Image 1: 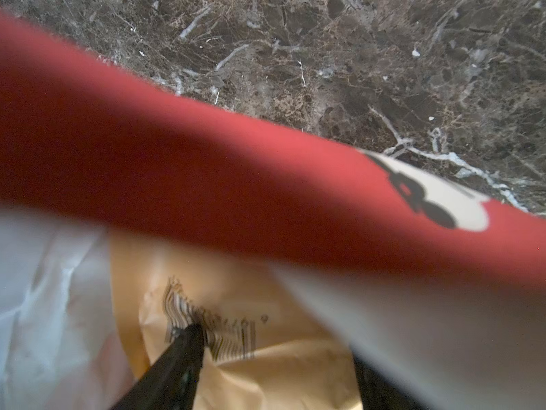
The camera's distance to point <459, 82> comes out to 7.9 inches.
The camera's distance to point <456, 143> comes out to 8.1 inches.
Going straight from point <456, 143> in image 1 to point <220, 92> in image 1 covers 9.3 inches.
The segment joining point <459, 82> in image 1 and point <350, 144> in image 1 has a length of 4.1 inches.
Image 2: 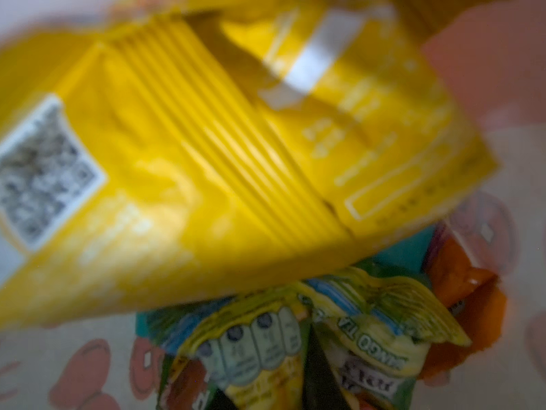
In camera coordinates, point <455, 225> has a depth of 4.4 inches.
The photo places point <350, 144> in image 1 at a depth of 8.8 inches.
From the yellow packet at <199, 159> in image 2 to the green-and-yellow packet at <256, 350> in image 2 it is 2.1 inches.
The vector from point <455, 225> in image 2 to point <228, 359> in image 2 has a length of 4.7 inches.
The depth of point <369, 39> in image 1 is 8.3 inches.
